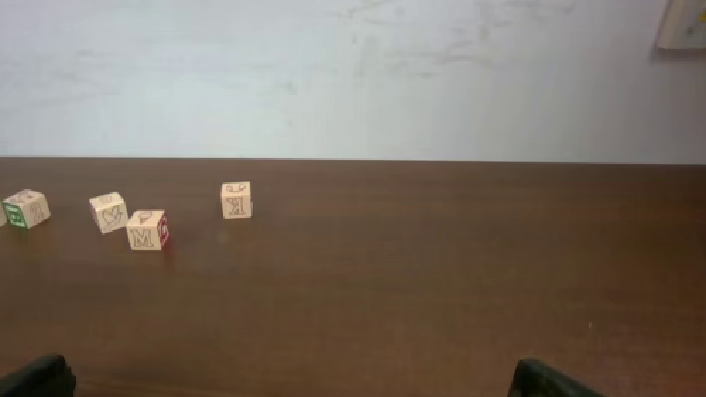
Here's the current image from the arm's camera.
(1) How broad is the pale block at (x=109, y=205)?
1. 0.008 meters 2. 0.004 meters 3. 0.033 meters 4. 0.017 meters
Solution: 3
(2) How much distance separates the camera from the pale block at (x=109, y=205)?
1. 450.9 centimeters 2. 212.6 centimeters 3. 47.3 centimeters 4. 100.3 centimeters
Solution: 3
